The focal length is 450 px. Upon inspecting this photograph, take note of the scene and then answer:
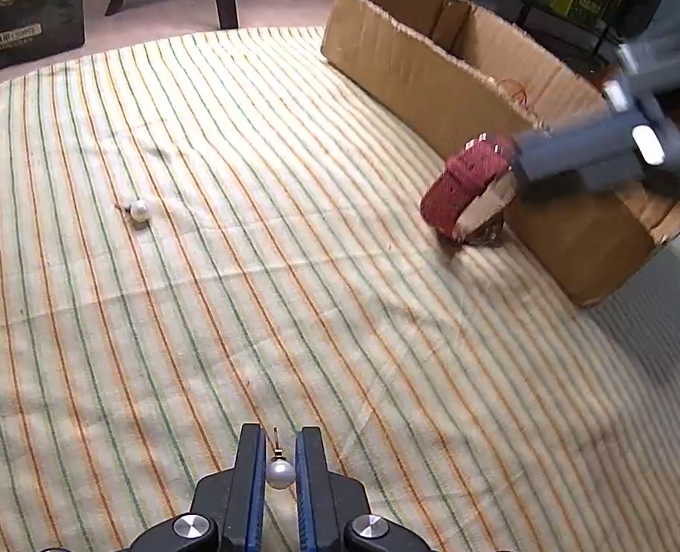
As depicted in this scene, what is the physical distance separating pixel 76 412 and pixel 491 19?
42.3 cm

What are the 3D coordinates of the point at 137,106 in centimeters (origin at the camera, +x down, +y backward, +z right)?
(-9.8, -22.0, -10.9)

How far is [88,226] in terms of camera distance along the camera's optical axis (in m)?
0.164

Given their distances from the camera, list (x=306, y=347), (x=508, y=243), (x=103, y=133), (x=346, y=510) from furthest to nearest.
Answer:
(x=508, y=243) → (x=103, y=133) → (x=306, y=347) → (x=346, y=510)

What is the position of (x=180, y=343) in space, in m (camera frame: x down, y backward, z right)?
(0.023, -0.145, -0.055)

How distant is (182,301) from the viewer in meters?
0.155

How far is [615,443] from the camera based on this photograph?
17.5 cm

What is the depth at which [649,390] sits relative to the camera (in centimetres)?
20.3

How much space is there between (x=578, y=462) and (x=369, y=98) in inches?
9.69

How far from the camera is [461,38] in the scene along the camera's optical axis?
0.372m

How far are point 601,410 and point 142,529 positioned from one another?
0.660 feet

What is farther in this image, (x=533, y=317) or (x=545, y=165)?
(x=533, y=317)

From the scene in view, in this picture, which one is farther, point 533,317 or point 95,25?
point 95,25

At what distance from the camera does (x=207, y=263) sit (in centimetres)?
16.8

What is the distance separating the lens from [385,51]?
24.9 centimetres

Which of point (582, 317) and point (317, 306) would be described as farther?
point (582, 317)

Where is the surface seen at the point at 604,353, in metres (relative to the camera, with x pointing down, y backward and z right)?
(0.036, -0.206, 0.142)

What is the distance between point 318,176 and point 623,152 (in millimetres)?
143

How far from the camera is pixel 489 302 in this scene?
20.0 centimetres

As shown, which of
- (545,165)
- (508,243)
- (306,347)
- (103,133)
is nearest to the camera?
(545,165)

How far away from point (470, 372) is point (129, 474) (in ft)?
0.432

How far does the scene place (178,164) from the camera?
0.650 feet
